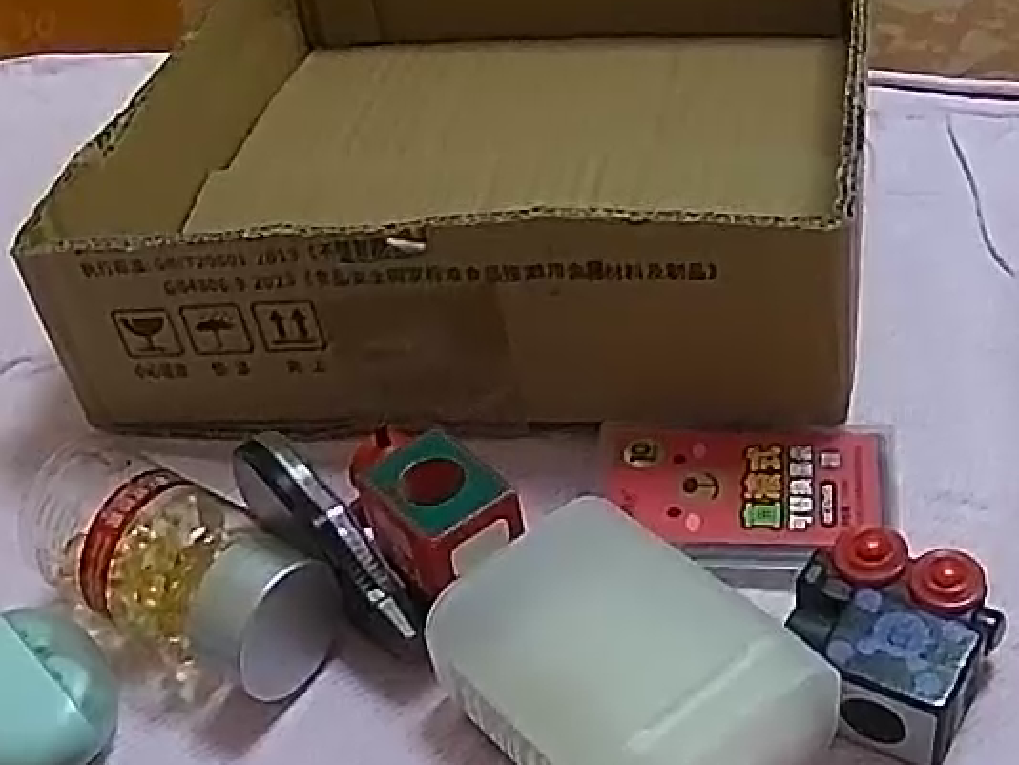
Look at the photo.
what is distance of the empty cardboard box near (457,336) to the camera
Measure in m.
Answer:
roughly 0.403 m
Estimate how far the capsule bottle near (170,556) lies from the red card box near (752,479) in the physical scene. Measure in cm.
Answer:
roughly 16.4 cm
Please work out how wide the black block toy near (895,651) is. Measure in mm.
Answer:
roughly 54 mm
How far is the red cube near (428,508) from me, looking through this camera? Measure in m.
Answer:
roughly 0.351 m
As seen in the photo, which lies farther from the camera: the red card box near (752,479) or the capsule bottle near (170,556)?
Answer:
the red card box
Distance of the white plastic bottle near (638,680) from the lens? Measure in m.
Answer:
roughly 0.325 m
